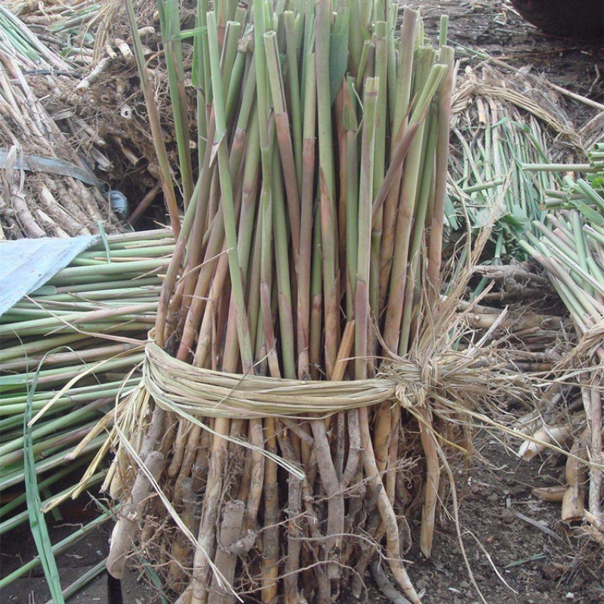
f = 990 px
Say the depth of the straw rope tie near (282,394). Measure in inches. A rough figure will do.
~35 in
